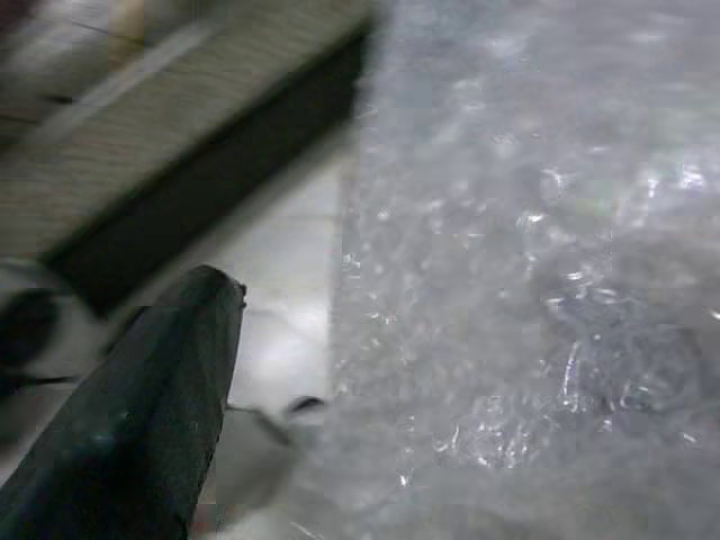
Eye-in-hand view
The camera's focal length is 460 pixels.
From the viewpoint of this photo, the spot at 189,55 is 0.55 meters away.
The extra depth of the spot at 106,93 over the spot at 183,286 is 0.43 meters.
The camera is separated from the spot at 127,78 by 0.52 meters.
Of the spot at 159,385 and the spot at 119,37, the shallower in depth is the spot at 159,385.
